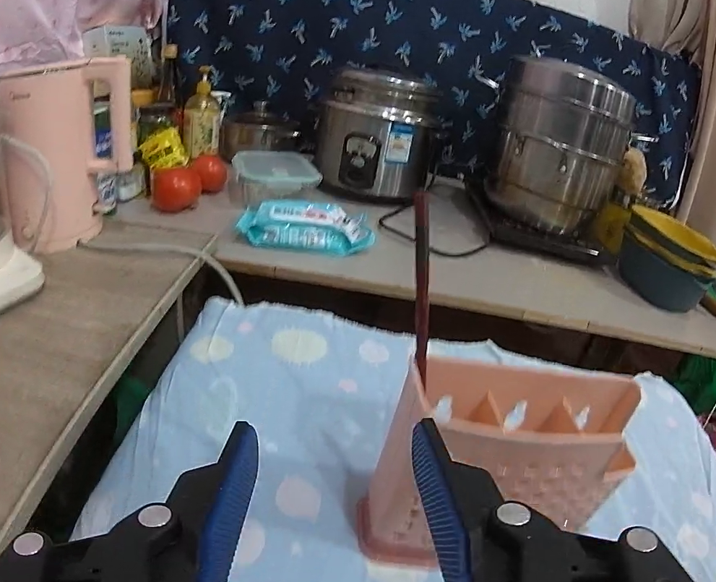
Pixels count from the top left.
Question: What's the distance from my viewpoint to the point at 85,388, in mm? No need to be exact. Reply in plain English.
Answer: The z-distance from the camera to the point at 85,388 is 307 mm.

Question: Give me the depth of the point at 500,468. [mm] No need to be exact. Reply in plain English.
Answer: Along the camera's viewing axis, the point at 500,468 is 228 mm out.

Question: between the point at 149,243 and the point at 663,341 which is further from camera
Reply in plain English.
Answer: Of the point at 149,243 and the point at 663,341, the more remote from the camera is the point at 663,341.

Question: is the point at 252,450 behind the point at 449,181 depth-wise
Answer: No

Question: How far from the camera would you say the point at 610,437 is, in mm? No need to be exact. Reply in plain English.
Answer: In this image, the depth of the point at 610,437 is roughly 226 mm.

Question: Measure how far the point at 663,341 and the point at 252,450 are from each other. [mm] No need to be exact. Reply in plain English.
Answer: Going straight from the point at 663,341 to the point at 252,450 covers 765 mm.

